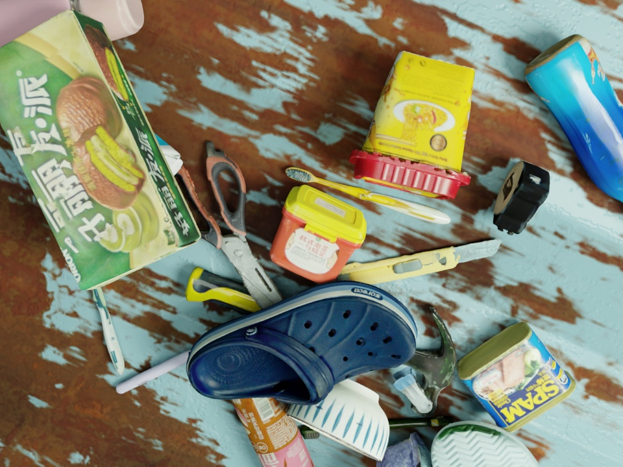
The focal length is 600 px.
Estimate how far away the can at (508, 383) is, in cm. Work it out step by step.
Endpoints: (486, 341), (543, 413)
True span ~ 10.4 cm
Span in pixels = sqrt((543 - 486)**2 + (413 - 341)**2) = 92 px
Distance = focal length * true span / span in pixels = 600 * 10.4 / 92 = 67.8 cm
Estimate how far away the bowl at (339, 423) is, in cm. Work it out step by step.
Endpoints: (289, 405), (385, 452)
True span ~ 12.0 cm
Span in pixels = sqrt((385 - 289)**2 + (452 - 405)**2) = 107 px
Distance = focal length * true span / span in pixels = 600 * 12.0 / 107 = 67.3 cm
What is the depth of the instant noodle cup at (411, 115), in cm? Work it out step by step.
Endpoints: (437, 60), (404, 191)
True span ~ 13.5 cm
Span in pixels = sqrt((437 - 404)**2 + (191 - 60)**2) = 135 px
Distance = focal length * true span / span in pixels = 600 * 13.5 / 135 = 60.0 cm
